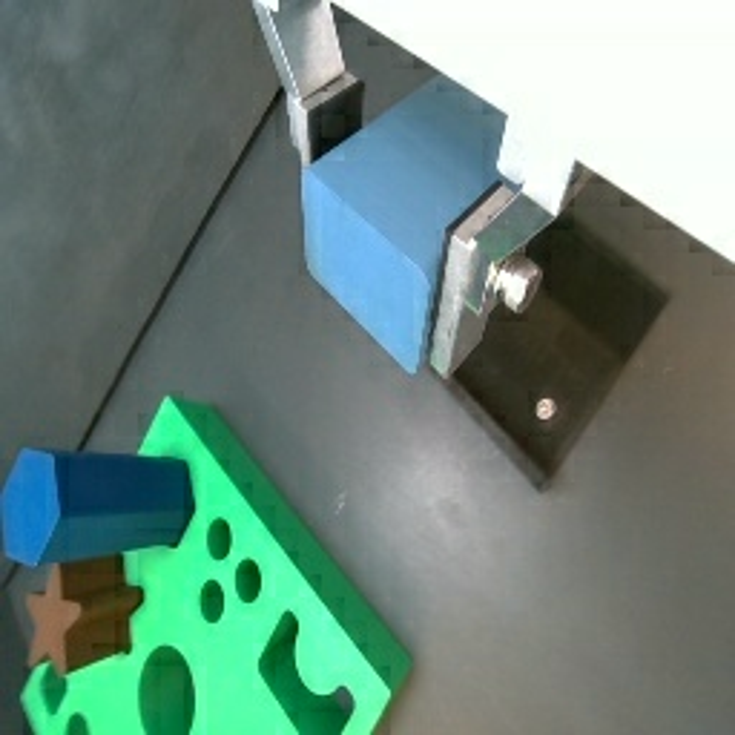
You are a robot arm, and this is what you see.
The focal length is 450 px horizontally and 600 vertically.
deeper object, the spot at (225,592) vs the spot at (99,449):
the spot at (99,449)
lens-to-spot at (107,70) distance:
0.361 m
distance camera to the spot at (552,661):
0.271 m
